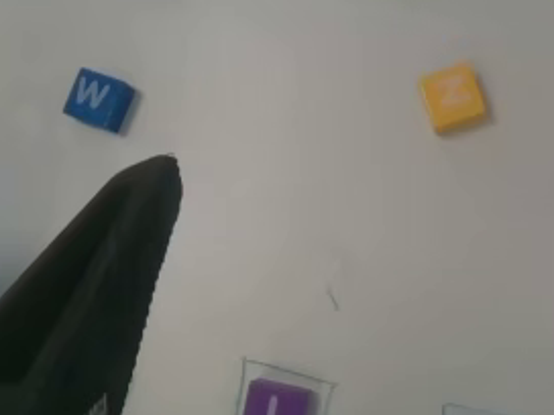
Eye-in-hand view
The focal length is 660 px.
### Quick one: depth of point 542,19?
35.3 cm

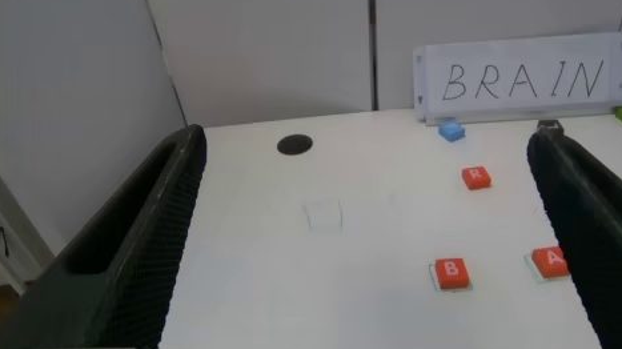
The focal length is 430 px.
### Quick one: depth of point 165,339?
45.5 cm

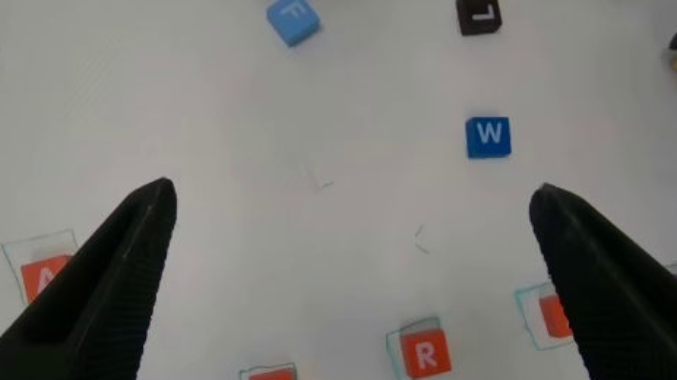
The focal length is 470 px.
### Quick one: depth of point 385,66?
38.4 cm

